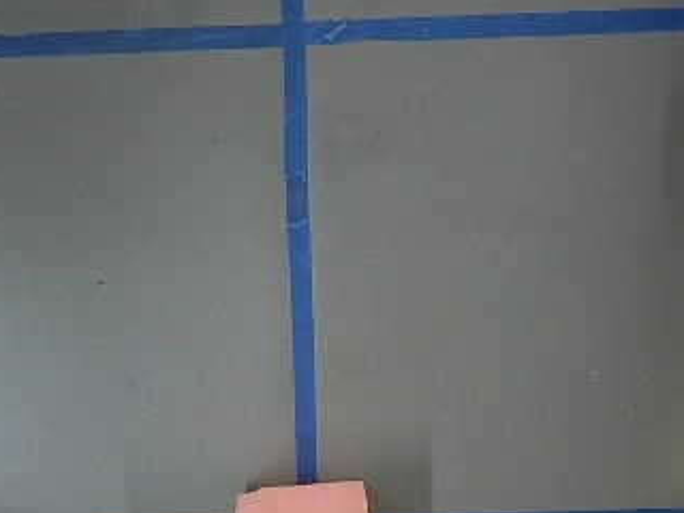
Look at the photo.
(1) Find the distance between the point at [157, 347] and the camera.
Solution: ~18.3 inches.
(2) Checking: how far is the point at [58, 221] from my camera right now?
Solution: ~17.6 inches.
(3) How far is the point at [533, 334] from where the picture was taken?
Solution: ~18.5 inches.
